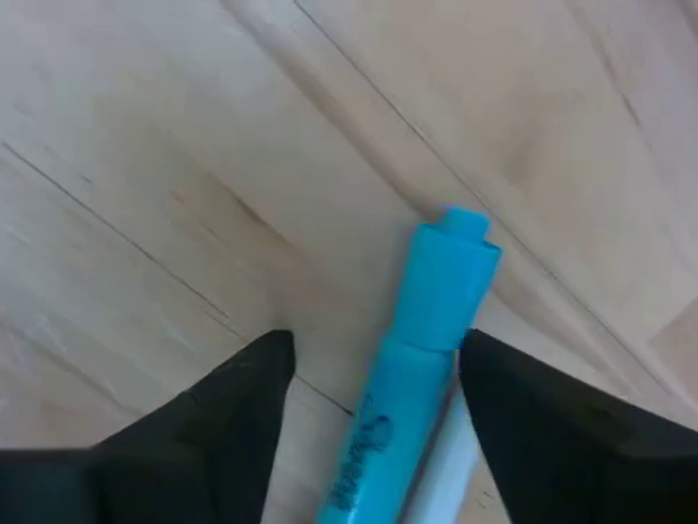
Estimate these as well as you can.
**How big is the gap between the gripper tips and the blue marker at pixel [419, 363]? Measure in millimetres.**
roughly 14 millimetres

